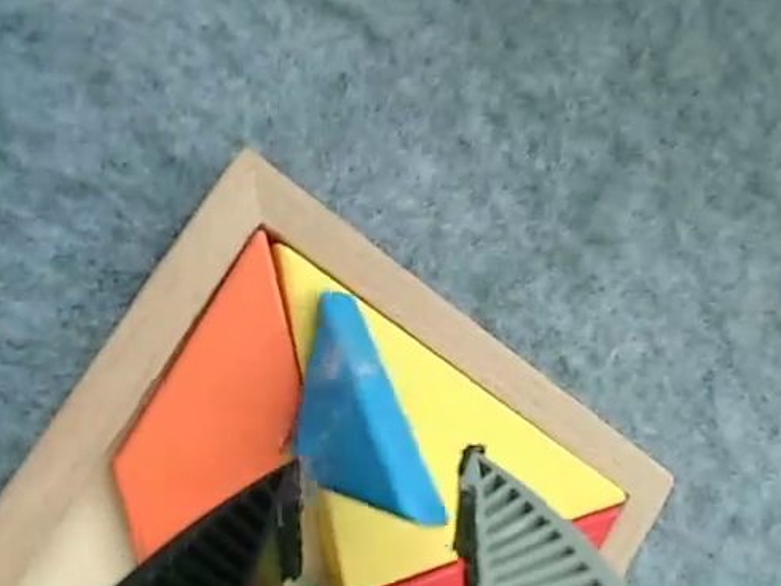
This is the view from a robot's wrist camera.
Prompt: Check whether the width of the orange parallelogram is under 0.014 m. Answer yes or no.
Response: no

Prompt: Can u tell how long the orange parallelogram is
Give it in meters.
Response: 0.050 m

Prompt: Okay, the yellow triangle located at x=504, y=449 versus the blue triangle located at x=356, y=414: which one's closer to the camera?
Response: the blue triangle

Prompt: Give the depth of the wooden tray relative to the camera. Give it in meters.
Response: 0.119 m

